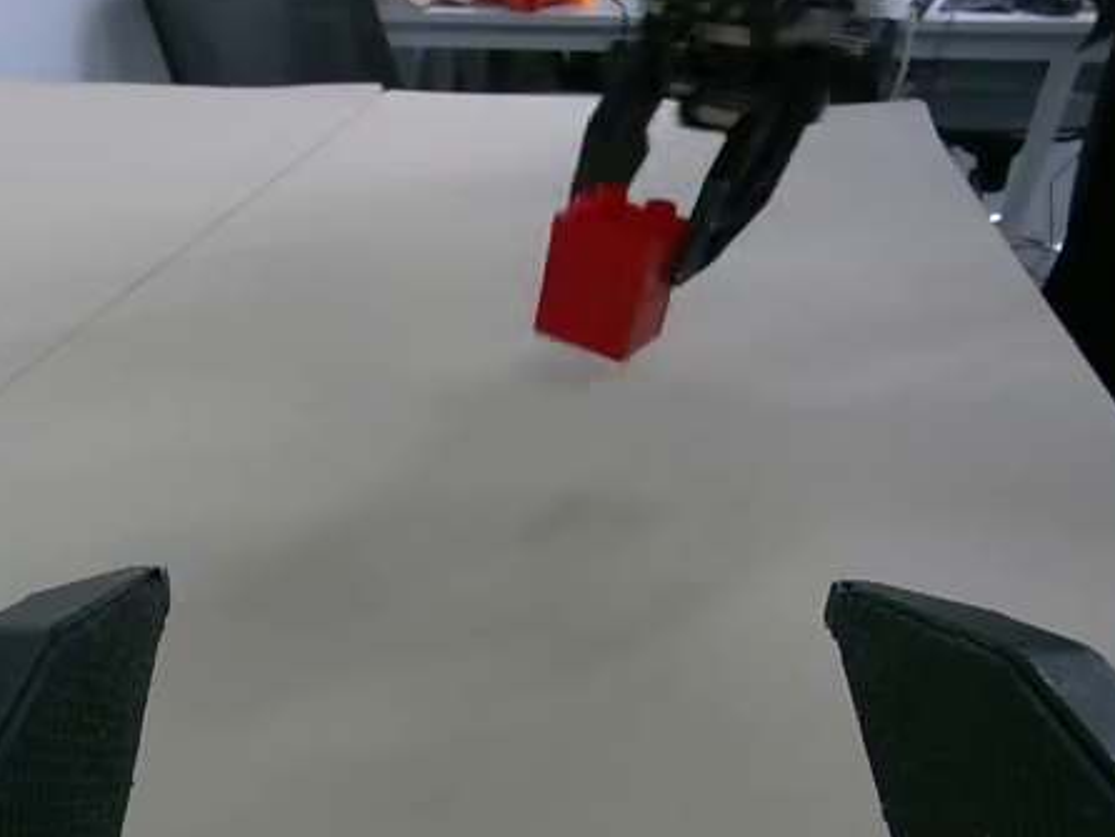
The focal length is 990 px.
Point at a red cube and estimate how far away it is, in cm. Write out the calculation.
Location: (611, 271)
Edge pixels: (586, 347), (629, 199)
Apparent span = √((629 − 586)² + (347 − 199)²) = 154 px
Real span ≈ 4.8 cm
Distance = focal length × real span ÷ apparent span = 990 × 4.8 ÷ 154 = 30.9 cm
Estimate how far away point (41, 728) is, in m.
0.070
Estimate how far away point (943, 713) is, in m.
0.081
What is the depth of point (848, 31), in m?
0.284
